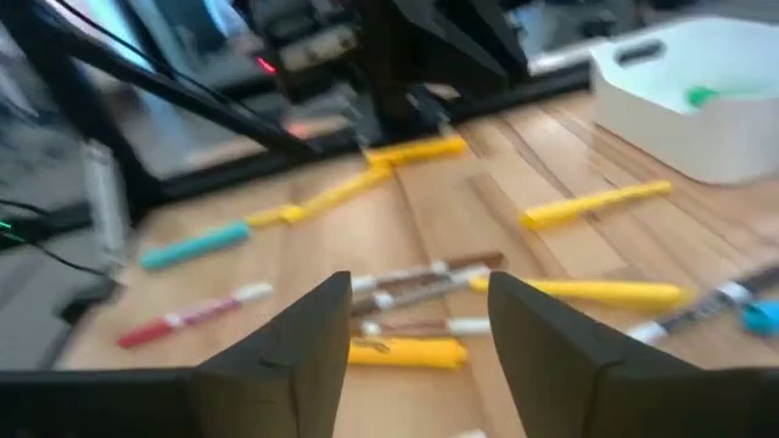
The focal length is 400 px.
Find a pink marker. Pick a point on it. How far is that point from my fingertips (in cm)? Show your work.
Where the fingertips would meet: pixel (424, 289), depth ≈ 10.9 cm
Pink marker: pixel (174, 321), depth ≈ 33.7 cm
Forward = object depth - fingertip depth = 33.7 - 10.9 = 22.8 cm
Right of the fingertips ≈ -19.2 cm
Down from the fingertips ≈ 6.7 cm
Total distance = sqrt(forward^2 + right^2 + down^2) = sqrt(22.8^2 + (-19.2)^2 + 6.7^2) = 30.6 cm
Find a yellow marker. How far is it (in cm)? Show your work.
Location: (542, 217)
Opposite edges: (521, 222), (670, 185)
Size in the image = sqrt((670 - 521)^2 + (222 - 185)^2) = 154 px
Physical size ≈ 13.2 cm
Distance = focal length * physical size / size in the image = 400 * 13.2 / 154 = 34.3 cm
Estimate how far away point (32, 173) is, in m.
3.417
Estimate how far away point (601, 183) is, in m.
0.368
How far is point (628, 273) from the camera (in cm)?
28.0
